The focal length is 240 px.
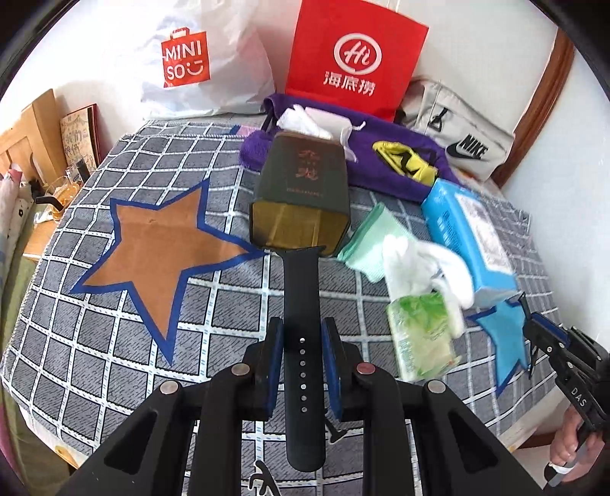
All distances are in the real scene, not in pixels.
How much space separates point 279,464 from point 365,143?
450 millimetres

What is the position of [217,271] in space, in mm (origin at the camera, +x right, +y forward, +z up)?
(-73, 195, -6)

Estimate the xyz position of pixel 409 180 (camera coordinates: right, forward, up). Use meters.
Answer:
(0.143, 0.273, 0.113)

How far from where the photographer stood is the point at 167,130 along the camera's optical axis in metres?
0.295

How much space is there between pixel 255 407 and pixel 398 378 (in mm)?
154

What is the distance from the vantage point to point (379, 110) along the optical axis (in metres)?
0.375

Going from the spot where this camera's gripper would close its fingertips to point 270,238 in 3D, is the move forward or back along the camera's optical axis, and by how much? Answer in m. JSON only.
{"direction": "forward", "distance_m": 0.077}

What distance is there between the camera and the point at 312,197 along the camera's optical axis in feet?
0.576

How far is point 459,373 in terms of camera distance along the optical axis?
18.3 cm

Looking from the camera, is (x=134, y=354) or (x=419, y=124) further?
(x=419, y=124)

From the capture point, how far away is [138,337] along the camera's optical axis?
0.488 ft

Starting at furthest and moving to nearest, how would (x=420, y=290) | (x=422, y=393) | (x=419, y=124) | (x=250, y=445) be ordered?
(x=419, y=124)
(x=420, y=290)
(x=250, y=445)
(x=422, y=393)

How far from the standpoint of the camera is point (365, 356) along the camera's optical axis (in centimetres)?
18.0

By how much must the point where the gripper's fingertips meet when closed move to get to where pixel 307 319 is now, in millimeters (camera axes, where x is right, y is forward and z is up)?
(3, -8, 6)

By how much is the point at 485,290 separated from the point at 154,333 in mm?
307

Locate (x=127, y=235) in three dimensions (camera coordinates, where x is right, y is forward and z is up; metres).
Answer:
(-0.179, 0.192, 0.031)

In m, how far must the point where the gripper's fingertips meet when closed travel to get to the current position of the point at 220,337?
0.073

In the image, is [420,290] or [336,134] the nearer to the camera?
[420,290]

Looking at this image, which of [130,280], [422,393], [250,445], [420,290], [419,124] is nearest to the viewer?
[422,393]

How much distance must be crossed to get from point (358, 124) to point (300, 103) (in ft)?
0.389

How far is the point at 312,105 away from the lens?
1.198 ft

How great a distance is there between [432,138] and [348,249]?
1.297 ft

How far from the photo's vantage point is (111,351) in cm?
13.6

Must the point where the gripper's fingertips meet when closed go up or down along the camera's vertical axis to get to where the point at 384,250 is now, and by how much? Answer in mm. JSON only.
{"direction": "up", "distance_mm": 48}

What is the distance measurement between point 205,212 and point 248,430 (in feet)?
0.670

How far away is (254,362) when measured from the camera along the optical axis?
8.6 cm
